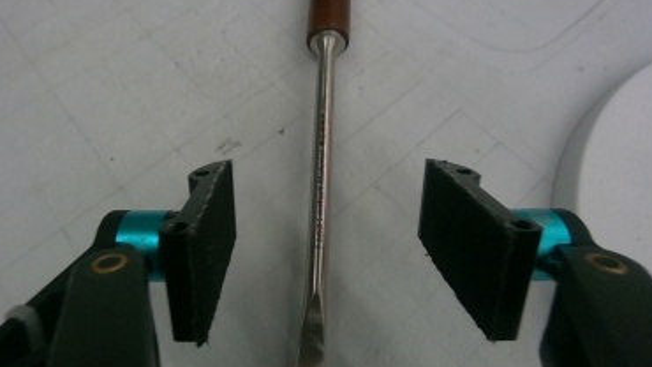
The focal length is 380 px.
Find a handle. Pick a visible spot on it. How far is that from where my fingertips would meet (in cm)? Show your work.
Where the fingertips would meet: at (318, 203), depth ≈ 11.2 cm
Handle: at (326, 20), depth ≈ 15.3 cm
Forward = object depth − fingertip depth = 15.3 − 11.2 = 4.1 cm
Right of the fingertips ≈ 0.7 cm
Down from the fingertips ≈ -7.0 cm
Total distance = √(forward² + right² + down²) = √(4.1² + 0.7² + (-7.0)²) = 8.1 cm
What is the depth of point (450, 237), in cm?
8.5
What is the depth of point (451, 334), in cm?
11.4
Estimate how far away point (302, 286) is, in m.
0.121
